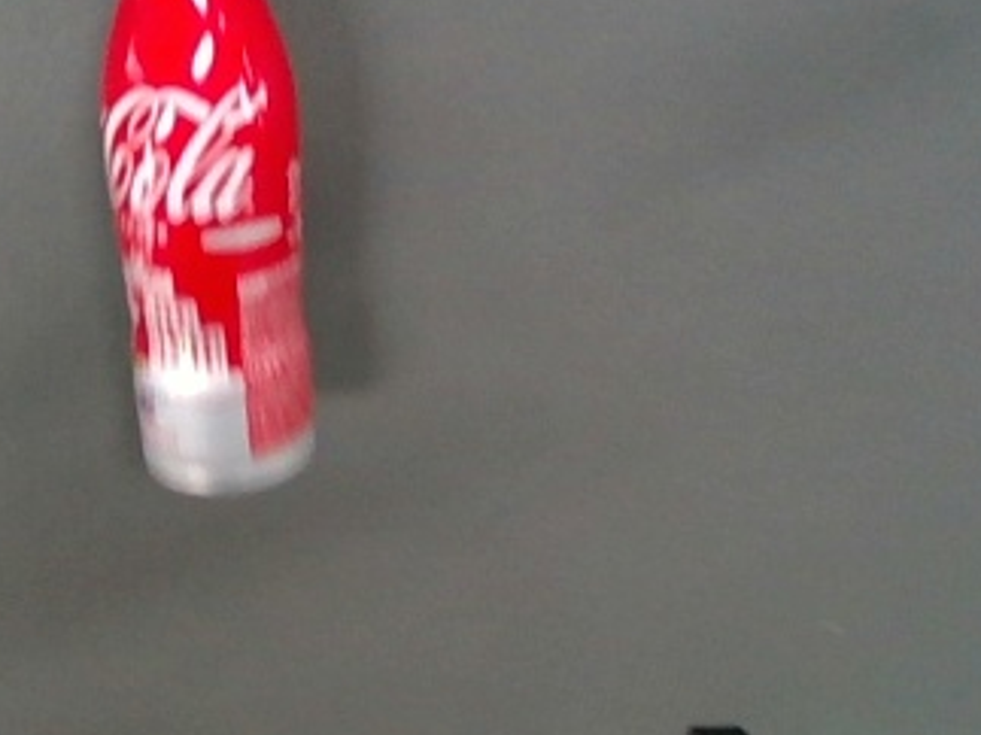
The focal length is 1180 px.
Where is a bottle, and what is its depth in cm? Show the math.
Pixel: (208, 165)
Endpoints: (100, 142), (301, 131)
Size in the image = sqrt((301 - 100)**2 + (142 - 131)**2) = 201 px
Real size ~ 5.1 cm
Depth = focal length * real size / size in the image = 1180 * 5.1 / 201 = 29.9 cm
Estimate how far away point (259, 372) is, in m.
0.32
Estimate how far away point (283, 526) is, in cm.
39.3
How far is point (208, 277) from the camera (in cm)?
30.4
